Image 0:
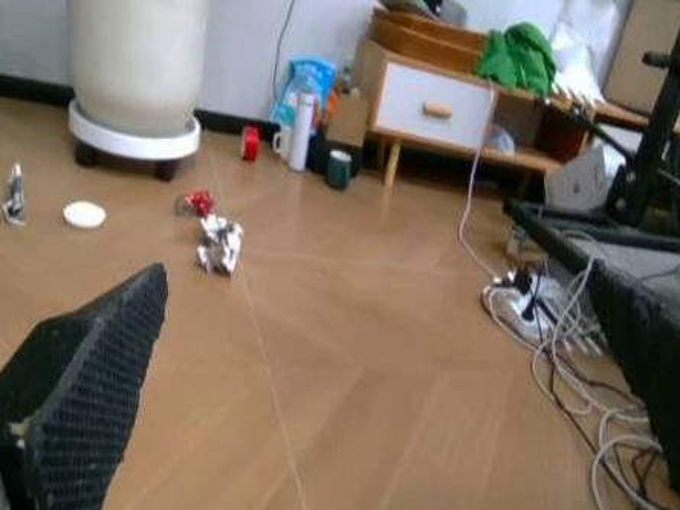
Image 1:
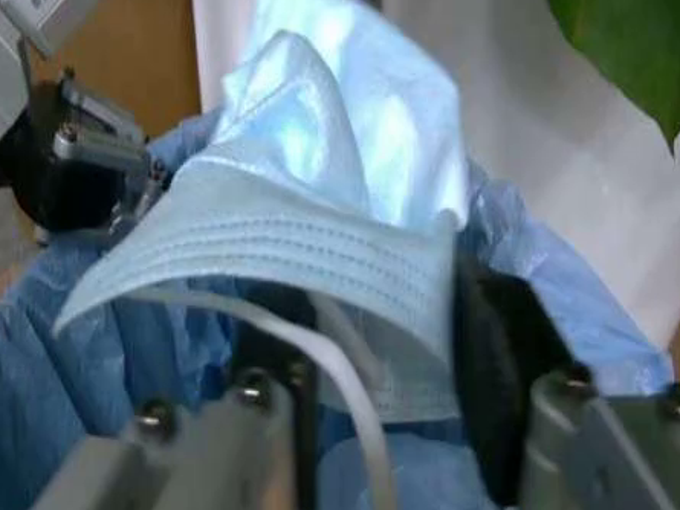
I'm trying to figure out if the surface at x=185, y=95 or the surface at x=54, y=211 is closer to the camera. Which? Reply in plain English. It looks like the surface at x=54, y=211 is nearer.
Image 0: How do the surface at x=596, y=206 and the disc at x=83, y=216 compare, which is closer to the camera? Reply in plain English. That's the disc at x=83, y=216.
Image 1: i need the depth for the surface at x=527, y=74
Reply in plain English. Roughly 0.36 m.
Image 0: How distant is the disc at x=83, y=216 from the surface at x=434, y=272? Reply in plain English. The distance is about 0.96 m.
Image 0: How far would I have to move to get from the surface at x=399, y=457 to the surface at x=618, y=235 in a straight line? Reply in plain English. Estimated: 1.21 m.
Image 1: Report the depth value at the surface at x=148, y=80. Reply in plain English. Close to 0.81 m.
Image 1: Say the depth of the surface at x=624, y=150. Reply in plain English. It's about 0.37 m away.
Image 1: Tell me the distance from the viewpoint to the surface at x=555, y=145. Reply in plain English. Estimated at 0.38 m.
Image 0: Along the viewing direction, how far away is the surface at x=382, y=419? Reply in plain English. I'd estimate 0.92 m.
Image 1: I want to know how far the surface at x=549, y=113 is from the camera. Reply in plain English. Close to 0.37 m.
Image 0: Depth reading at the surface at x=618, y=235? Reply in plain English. It's roughly 1.67 m from the lens.
